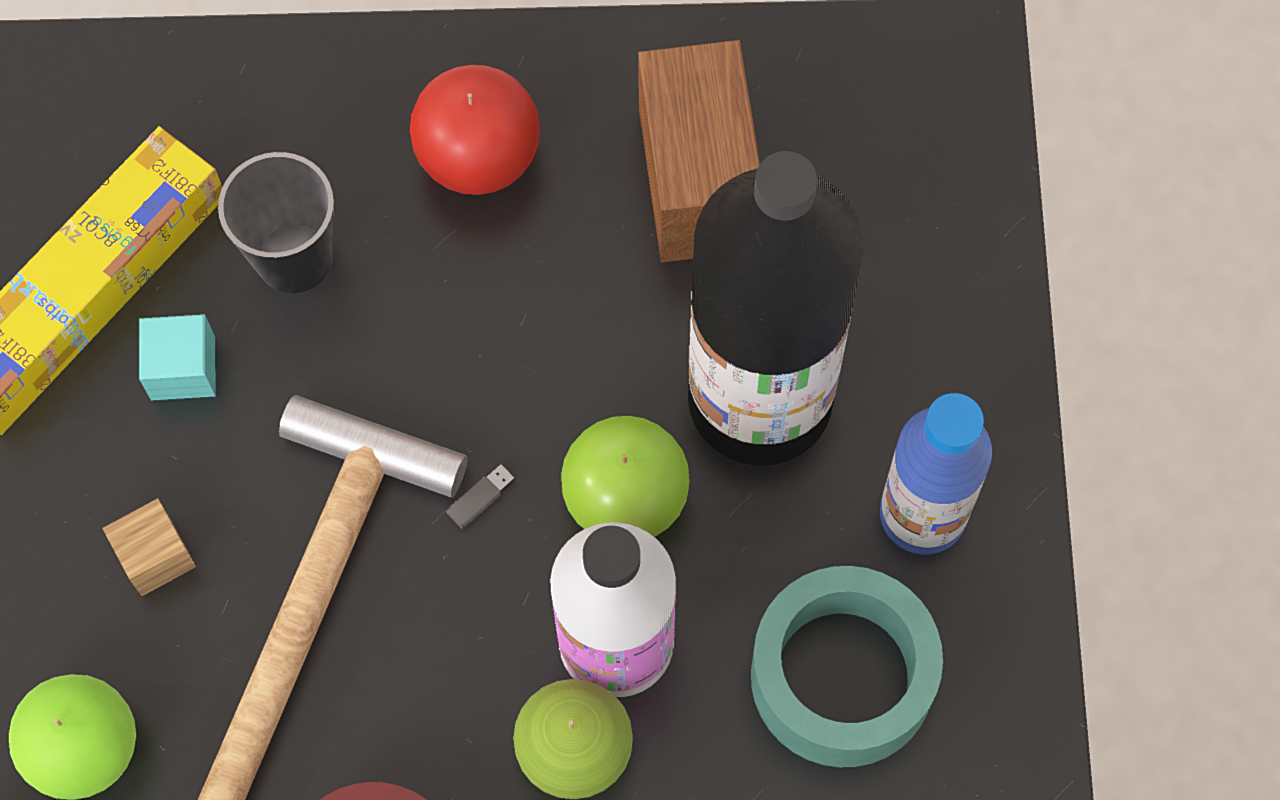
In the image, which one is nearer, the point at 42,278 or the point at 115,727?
the point at 115,727

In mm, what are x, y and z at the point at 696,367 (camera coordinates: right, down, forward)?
(32, -18, 1407)

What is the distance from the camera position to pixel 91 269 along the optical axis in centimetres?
148.9

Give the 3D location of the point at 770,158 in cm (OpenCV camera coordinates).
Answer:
(6.4, -11.8, 121.5)

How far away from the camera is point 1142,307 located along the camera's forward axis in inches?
96.27

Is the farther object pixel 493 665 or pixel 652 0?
pixel 652 0

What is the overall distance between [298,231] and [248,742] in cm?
32.5

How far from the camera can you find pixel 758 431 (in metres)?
1.430

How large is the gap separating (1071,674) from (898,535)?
0.128 m

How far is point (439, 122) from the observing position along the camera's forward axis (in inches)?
58.74

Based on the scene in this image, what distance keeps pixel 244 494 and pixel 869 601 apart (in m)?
0.377

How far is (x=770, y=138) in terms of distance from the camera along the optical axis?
1562mm

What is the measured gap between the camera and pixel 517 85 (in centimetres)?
151.1

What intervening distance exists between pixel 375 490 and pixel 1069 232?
1.182 meters

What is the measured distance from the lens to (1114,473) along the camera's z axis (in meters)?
2.387

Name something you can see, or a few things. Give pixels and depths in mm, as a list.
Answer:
- hammer (320, 567): 1442 mm

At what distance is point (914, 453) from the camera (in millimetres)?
1353

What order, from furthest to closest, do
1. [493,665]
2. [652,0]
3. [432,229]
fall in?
[652,0] → [432,229] → [493,665]
